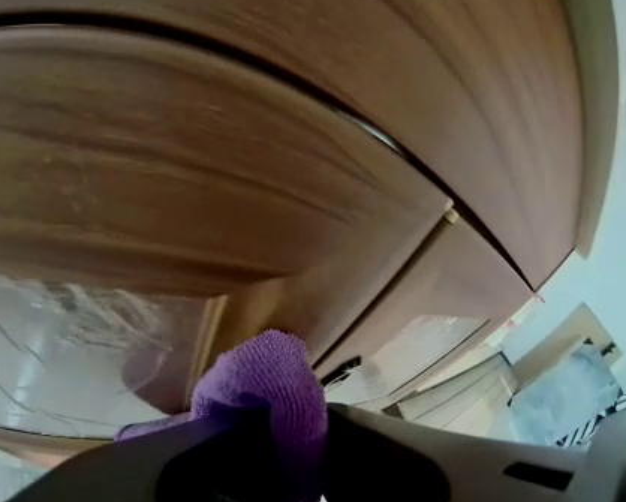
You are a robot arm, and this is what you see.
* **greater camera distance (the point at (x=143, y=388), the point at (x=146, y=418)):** The point at (x=146, y=418)
